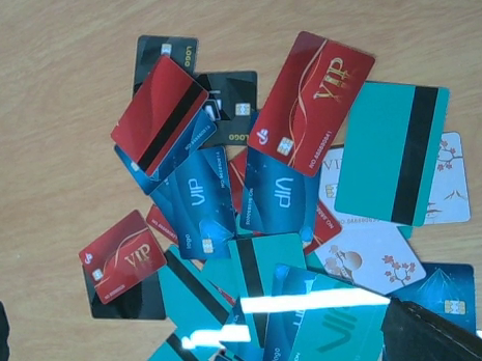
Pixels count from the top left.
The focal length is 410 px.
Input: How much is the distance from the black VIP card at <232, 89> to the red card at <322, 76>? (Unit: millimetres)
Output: 64
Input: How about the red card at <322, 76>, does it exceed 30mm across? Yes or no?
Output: yes
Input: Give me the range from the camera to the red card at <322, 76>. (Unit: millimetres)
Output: 268
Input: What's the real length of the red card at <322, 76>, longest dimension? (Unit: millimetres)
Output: 85
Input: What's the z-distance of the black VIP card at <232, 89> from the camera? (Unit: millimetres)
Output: 299
